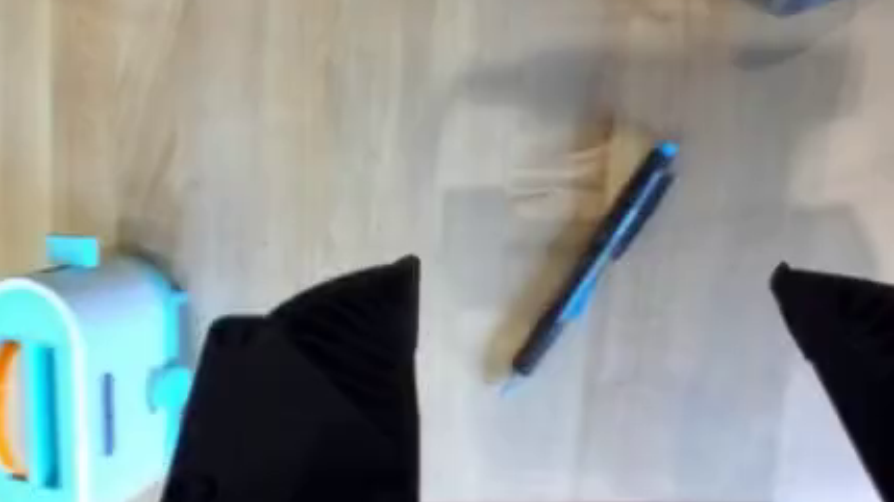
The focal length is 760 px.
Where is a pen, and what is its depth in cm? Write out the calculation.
Position in the image: (649, 184)
Edges: (503, 388), (676, 146)
Span in pixels = √((676 - 503)² + (388 - 146)²) = 297 px
True span ≈ 14.6 cm
Distance from the camera = focal length · true span / span in pixels = 760 · 14.6 / 297 = 37.4 cm
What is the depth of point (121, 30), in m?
0.430
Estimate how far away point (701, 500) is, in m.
0.367
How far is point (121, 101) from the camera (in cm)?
43.6
